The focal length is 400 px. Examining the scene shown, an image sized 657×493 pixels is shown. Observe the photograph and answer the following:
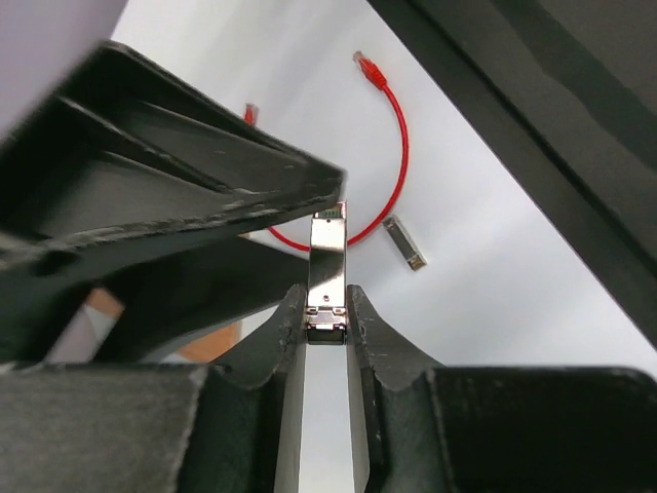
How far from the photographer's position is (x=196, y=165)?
0.12m

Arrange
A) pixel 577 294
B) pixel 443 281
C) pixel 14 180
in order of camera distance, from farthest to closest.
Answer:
pixel 443 281 > pixel 577 294 > pixel 14 180

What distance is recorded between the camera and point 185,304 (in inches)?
6.96

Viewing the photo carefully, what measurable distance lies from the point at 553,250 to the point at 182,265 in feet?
0.92

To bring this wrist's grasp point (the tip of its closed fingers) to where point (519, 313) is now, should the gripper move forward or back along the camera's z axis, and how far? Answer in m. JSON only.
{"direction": "forward", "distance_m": 0.186}

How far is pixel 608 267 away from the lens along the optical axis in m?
0.30

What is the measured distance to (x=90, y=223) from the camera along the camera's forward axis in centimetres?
11.5

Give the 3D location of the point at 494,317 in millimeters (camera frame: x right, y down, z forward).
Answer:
(140, 59, 346)

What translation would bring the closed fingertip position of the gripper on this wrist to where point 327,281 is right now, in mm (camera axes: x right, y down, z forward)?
(0, -6, 3)

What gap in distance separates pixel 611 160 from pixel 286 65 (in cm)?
33.1

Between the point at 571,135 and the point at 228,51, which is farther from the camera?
the point at 228,51

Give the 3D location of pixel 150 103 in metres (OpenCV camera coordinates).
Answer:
(-0.058, -0.047, 0.127)

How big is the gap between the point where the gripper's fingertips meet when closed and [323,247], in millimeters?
21

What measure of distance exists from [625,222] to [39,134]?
1.121 feet

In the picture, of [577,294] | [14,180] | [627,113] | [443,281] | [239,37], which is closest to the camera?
[14,180]

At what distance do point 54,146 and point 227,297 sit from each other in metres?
0.09

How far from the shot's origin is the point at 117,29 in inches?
24.35

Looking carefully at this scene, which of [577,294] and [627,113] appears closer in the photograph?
[627,113]

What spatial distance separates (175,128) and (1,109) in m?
0.79

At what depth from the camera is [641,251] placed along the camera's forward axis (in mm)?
285

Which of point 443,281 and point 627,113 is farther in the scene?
point 443,281

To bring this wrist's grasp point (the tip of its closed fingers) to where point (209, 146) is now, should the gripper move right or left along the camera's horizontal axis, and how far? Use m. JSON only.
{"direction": "left", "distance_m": 0.037}

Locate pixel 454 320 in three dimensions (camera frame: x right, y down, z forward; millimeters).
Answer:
(111, 65, 365)

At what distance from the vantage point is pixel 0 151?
105mm

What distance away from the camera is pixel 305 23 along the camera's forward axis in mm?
429

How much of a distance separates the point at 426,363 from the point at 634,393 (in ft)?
0.17

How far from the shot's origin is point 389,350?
8.7 centimetres
